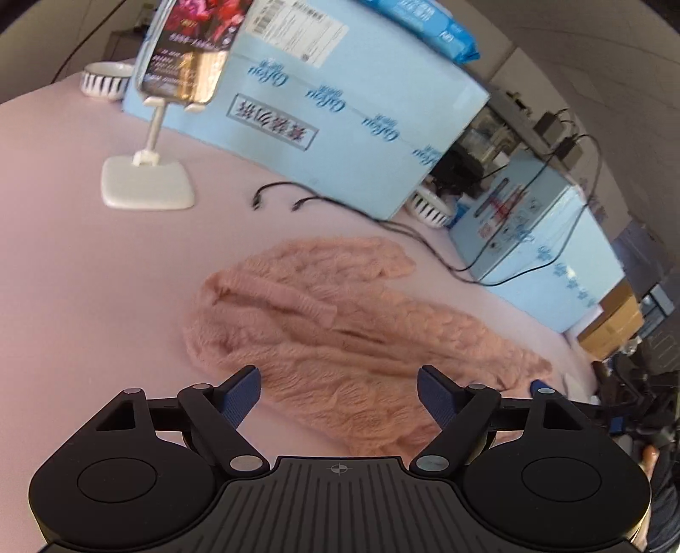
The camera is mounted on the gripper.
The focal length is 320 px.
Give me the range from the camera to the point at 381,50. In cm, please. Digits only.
31.3
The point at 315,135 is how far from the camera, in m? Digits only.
0.398
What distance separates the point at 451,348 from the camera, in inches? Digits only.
13.6
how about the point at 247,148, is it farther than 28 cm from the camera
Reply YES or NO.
YES.
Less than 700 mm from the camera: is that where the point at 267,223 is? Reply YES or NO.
YES.
